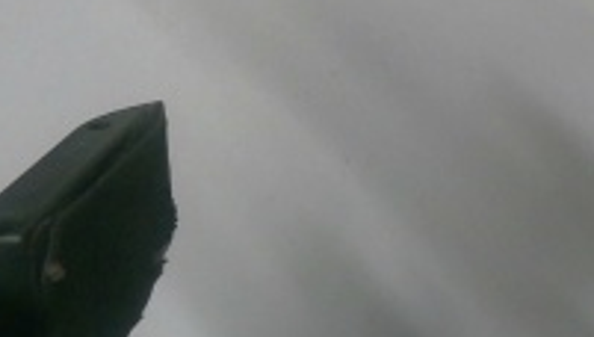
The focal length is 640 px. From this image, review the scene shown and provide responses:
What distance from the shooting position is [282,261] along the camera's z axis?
173 millimetres

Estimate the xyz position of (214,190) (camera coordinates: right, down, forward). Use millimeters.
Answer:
(-23, 6, 183)

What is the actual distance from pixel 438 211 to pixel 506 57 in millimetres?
54

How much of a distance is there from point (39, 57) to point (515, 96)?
14.8 cm

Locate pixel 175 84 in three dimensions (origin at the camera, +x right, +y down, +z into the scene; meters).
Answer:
(-0.036, -0.026, 0.198)

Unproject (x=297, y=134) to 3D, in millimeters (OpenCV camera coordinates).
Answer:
(0, -10, 187)

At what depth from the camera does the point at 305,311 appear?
6.59 inches

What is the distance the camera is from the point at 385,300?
6.53 inches

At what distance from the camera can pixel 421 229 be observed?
0.564ft

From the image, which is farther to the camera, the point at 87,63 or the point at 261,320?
the point at 87,63

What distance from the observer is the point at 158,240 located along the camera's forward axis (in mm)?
93

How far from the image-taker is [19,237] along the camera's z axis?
0.213ft

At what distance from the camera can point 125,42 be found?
206 mm

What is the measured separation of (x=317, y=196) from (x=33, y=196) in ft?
0.37

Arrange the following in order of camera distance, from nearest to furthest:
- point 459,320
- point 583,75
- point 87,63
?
point 459,320 → point 583,75 → point 87,63

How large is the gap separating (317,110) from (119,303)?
11.4 centimetres

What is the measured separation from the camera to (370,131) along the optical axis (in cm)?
18.5

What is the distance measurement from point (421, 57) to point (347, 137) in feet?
0.12

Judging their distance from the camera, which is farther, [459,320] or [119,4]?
[119,4]

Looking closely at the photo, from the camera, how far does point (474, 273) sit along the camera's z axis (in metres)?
0.17

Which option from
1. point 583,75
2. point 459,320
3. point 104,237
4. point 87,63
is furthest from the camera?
point 87,63
